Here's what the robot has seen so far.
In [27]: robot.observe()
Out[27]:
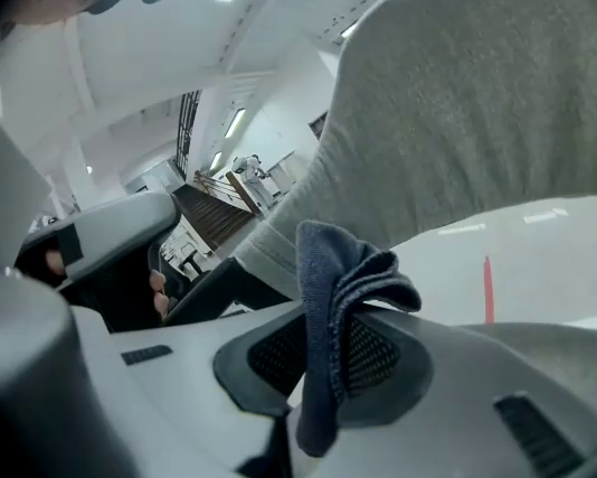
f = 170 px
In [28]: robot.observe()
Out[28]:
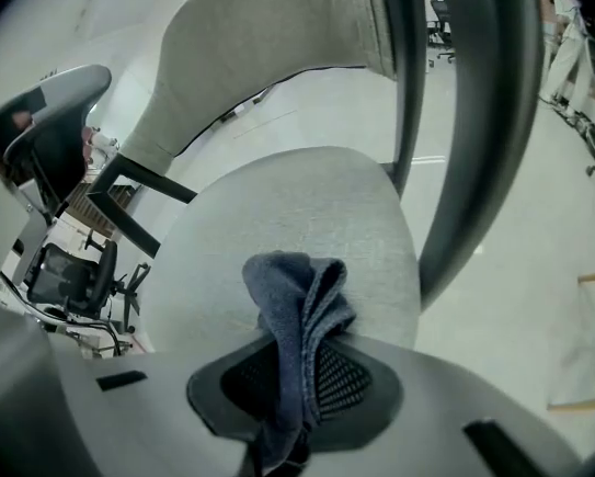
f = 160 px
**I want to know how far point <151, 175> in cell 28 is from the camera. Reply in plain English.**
Point <151, 175> in cell 28 sits 28 centimetres from the camera.

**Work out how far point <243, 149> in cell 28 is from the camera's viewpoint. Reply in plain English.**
Seen from the camera, point <243, 149> in cell 28 lies at a depth of 154 centimetres.

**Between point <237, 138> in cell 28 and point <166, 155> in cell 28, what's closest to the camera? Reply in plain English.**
Of point <166, 155> in cell 28 and point <237, 138> in cell 28, the one nearer the lens is point <166, 155> in cell 28.

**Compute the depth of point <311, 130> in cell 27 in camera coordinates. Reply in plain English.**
Seen from the camera, point <311, 130> in cell 27 lies at a depth of 313 centimetres.

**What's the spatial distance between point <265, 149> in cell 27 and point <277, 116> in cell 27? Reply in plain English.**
The segment joining point <265, 149> in cell 27 and point <277, 116> in cell 27 has a length of 110 centimetres.

